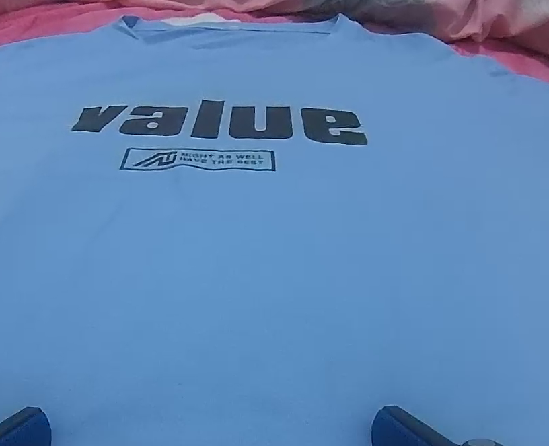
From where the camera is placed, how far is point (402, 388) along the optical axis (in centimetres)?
15.3

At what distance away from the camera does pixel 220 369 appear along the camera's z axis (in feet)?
0.505

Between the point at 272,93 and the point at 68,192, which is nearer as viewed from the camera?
the point at 68,192

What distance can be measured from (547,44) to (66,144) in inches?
20.44

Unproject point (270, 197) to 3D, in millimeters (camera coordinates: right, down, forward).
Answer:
(-2, -12, 233)

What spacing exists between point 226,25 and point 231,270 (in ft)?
1.100

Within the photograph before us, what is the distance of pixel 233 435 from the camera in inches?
5.34

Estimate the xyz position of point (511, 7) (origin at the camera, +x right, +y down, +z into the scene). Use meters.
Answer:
(0.266, -0.245, 0.477)

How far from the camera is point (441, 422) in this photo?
0.471 feet

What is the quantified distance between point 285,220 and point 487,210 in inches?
4.22

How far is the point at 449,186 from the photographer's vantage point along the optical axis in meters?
0.256

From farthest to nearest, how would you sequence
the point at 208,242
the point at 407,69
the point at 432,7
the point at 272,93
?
1. the point at 432,7
2. the point at 407,69
3. the point at 272,93
4. the point at 208,242

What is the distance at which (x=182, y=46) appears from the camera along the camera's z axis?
407 mm

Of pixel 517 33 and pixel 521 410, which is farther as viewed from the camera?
pixel 517 33

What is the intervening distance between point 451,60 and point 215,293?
351mm

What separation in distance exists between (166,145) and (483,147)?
19.2 centimetres

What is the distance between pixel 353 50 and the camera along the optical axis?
42.0 cm

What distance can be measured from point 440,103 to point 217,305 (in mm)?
249

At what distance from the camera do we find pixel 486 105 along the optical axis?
1.165 feet

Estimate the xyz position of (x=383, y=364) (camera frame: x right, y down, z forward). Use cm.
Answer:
(3.7, 4.6, 16.1)

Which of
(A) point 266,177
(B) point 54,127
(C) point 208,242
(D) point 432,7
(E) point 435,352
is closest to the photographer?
(E) point 435,352

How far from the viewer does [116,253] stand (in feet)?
0.640

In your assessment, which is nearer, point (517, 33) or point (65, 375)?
point (65, 375)
